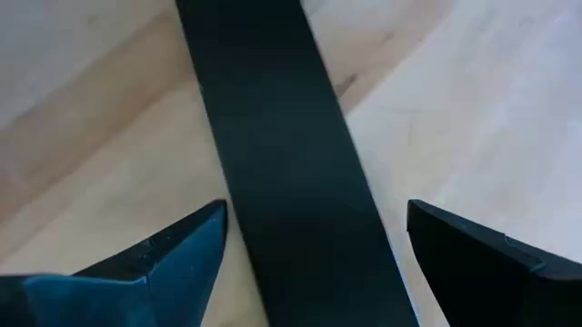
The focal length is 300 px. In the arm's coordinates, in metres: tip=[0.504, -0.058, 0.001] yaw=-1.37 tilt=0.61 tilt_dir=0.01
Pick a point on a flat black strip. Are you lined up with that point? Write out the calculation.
Flat black strip: pixel (282, 163)
Going straight down, the gripper lands at: (314, 215)
Offset right in the image ≈ -0.013 m
Offset up in the image ≈ 0.021 m
Image right, in the arm's axes = (cos(yaw), sin(yaw)) = (cos(-1.37), sin(-1.37)) = (0.199, -0.980)
Image up, in the arm's axes = (-sin(yaw), cos(yaw)) = (0.980, 0.199)
Move = offset right · image right + offset up · image up = -0.013 · (0.199, -0.980) + 0.021 · (0.980, 0.199) = (0.018, 0.017) m
Target = tip + move = (0.504, -0.058) + (0.018, 0.017) = (0.522, -0.041) m
Distance to move = √(0.018² + 0.017²) = 0.025 m
Lined up (within 0.02 m)? 0.025 ≥ 0.02, so no
